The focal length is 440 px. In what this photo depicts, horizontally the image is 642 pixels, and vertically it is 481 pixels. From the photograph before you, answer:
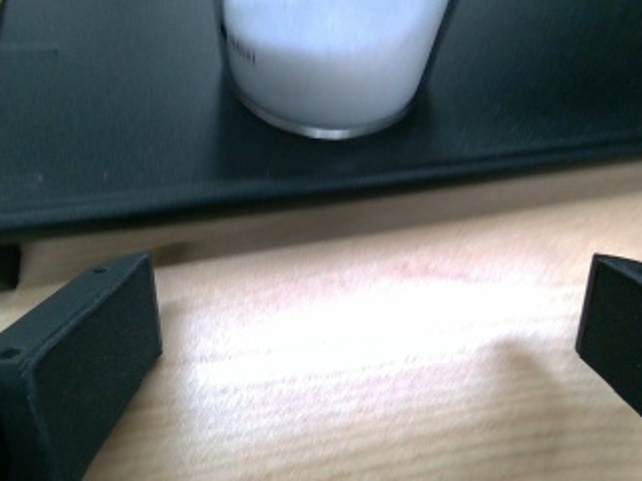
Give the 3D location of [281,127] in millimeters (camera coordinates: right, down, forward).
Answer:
(-10, -30, 115)

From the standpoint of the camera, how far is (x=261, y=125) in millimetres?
115

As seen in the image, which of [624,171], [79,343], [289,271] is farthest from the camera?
[624,171]

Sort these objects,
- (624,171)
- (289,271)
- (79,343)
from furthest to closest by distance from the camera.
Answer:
(624,171) > (289,271) > (79,343)

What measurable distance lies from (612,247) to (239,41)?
0.365ft

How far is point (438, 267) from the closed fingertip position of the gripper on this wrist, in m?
0.019

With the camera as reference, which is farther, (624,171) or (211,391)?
(624,171)

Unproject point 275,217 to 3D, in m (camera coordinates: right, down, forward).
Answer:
(-0.012, -0.006, 0.116)

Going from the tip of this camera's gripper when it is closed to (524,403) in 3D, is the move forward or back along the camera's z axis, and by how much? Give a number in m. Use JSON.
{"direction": "back", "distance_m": 0.018}

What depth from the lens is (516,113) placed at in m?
0.125

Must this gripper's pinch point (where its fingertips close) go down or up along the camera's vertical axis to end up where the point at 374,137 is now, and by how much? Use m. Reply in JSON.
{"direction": "up", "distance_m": 0.035}

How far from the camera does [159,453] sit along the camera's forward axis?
8.7 centimetres

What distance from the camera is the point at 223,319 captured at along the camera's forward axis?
10.1 cm

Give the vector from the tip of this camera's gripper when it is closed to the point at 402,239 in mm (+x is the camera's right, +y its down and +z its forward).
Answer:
(10, -8, 1)

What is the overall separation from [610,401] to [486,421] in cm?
3.0

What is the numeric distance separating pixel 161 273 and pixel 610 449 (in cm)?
10.9

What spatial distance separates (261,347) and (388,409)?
0.101 feet

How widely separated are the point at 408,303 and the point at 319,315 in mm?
22

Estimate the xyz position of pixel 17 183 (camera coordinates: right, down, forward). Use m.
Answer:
(-0.070, -0.013, 0.101)

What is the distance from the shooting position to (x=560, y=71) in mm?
135

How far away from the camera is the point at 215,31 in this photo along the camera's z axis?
0.132 m

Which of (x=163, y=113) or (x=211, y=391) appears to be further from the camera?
(x=163, y=113)

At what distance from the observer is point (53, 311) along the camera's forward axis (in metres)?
0.064

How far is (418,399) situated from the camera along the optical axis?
9.5 cm

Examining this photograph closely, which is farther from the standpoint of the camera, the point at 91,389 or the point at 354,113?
the point at 354,113

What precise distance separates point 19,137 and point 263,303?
0.073 m

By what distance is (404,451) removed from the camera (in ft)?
0.295
